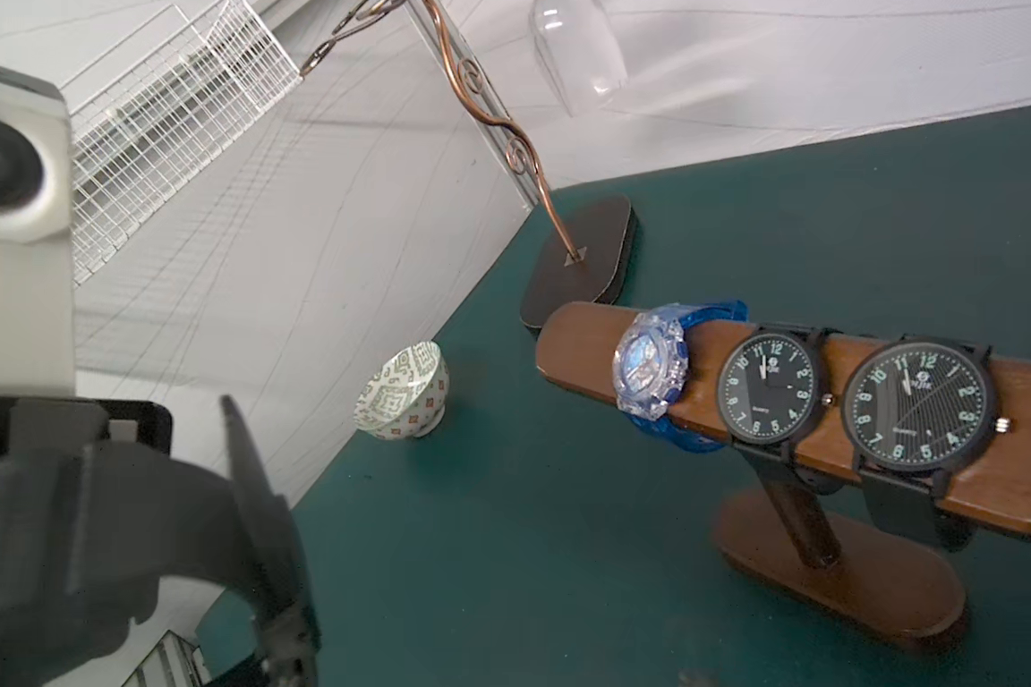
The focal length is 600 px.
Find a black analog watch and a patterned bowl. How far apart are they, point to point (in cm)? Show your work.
Black analog watch: pixel (924, 420), depth ≈ 17.9 cm
Patterned bowl: pixel (393, 424), depth ≈ 60.5 cm
Difference across the image ≈ 22.2 cm
Depth difference = 60.5 − 17.9 = 42.6 cm
Distance = √(difference across the image² + depth difference²) = √(22.2² + 42.6²) = 48.0 cm
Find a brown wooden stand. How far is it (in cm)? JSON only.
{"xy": [864, 573], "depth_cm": 29.9}
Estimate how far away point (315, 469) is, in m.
0.774
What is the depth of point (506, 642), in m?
0.410
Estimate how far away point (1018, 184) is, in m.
0.427
